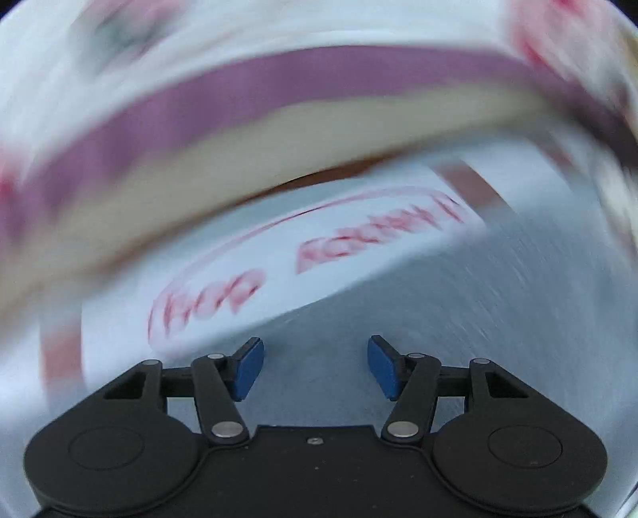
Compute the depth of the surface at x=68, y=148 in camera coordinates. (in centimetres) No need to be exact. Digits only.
16

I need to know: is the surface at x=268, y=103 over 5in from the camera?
Yes.

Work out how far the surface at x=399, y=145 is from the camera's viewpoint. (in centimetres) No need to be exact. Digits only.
27

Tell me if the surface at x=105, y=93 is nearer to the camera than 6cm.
No.

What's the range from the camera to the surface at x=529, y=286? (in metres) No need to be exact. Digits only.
0.18

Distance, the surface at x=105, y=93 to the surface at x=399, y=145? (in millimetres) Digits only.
269

